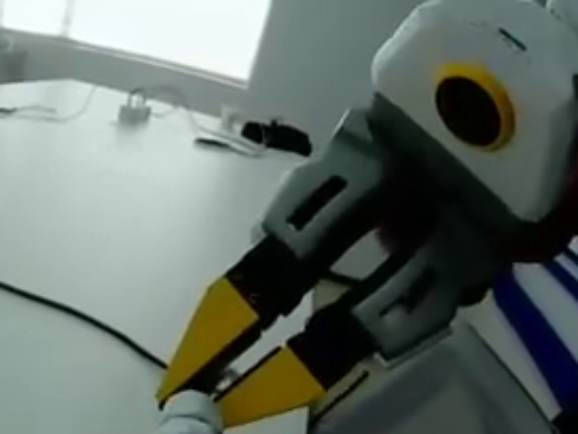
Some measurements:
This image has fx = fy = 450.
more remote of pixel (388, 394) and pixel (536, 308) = Pixel (536, 308).
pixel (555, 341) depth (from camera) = 1.51m.
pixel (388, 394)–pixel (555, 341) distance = 1.56m.
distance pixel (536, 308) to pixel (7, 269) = 1.94m.
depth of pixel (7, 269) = 0.42m.
